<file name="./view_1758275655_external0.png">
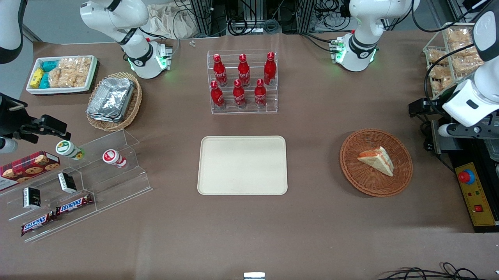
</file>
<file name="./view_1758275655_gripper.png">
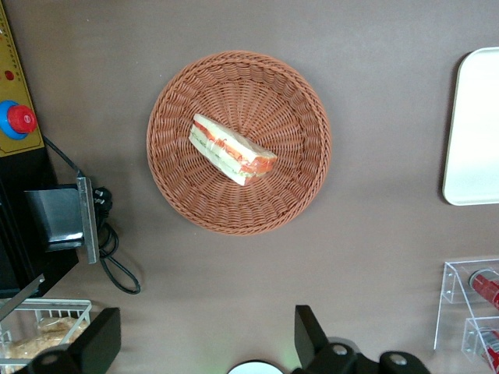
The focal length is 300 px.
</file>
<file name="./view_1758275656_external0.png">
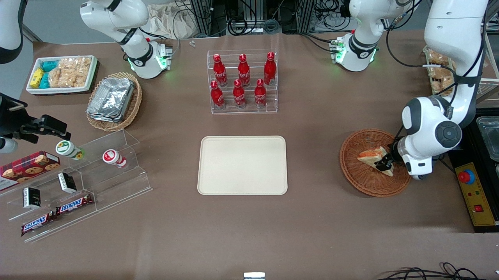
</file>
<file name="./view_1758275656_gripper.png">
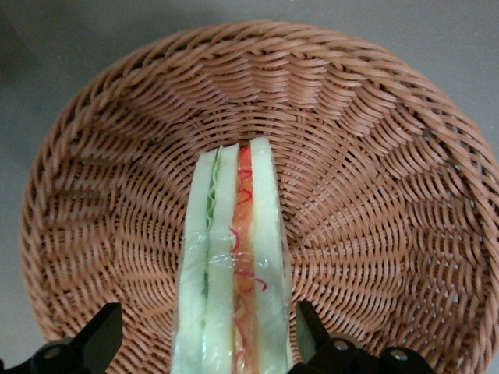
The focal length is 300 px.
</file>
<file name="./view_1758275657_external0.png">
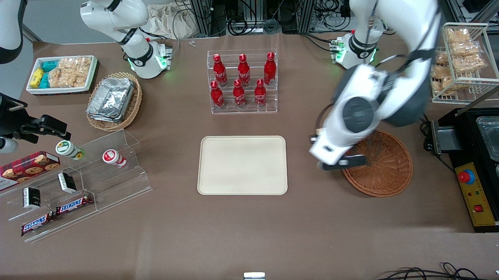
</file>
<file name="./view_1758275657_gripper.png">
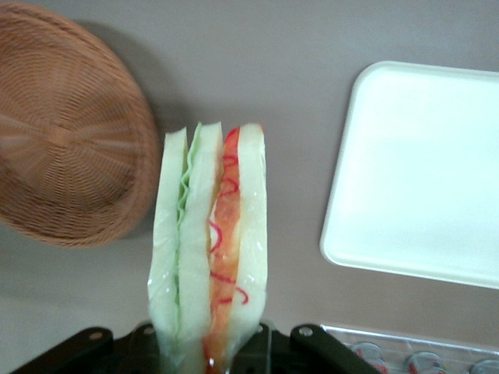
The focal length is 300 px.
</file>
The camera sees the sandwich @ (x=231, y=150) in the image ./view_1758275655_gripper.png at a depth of 43.3 centimetres.
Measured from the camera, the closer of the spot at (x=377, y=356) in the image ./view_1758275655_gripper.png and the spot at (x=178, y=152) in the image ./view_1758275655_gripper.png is the spot at (x=178, y=152) in the image ./view_1758275655_gripper.png.
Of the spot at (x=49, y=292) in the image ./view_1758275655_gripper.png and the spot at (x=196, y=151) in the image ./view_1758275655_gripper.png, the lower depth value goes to the spot at (x=196, y=151) in the image ./view_1758275655_gripper.png.
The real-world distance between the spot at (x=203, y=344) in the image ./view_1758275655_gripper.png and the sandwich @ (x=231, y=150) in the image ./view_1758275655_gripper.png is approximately 47.1 centimetres.
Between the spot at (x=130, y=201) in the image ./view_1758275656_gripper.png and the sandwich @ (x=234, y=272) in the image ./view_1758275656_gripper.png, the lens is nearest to the sandwich @ (x=234, y=272) in the image ./view_1758275656_gripper.png.
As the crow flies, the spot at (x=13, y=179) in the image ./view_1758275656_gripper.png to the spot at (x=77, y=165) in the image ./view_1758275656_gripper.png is 9.9 centimetres.
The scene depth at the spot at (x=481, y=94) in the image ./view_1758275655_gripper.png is 50.4 centimetres.
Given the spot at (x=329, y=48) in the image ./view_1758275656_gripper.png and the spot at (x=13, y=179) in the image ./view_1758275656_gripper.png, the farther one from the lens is the spot at (x=13, y=179) in the image ./view_1758275656_gripper.png.
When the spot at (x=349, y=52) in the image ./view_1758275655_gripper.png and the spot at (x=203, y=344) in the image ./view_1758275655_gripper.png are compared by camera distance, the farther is the spot at (x=203, y=344) in the image ./view_1758275655_gripper.png.
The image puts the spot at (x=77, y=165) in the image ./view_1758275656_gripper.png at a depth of 18.3 centimetres.
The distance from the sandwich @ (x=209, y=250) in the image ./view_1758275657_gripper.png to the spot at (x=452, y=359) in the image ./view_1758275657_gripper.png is 53.9 centimetres.
